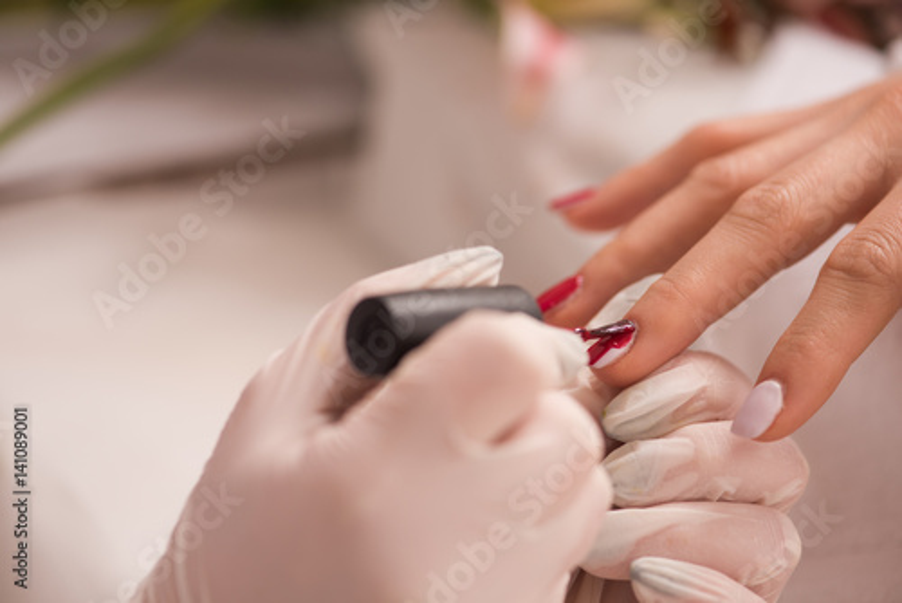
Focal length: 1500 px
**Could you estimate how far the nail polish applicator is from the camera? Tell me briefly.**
29.8 centimeters from the camera.

